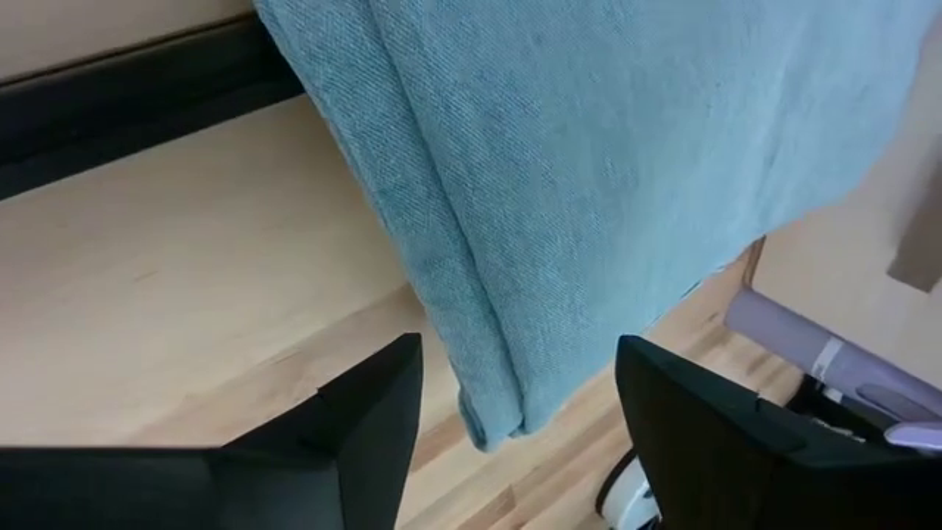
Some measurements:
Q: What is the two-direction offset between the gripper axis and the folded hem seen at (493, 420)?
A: left: 0.2 inches, then down: 1.9 inches
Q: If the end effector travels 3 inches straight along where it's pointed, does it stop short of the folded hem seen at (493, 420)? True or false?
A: false
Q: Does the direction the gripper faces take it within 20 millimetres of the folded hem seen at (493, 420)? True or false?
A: false
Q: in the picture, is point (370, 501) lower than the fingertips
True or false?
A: true
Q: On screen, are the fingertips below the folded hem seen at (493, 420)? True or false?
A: false
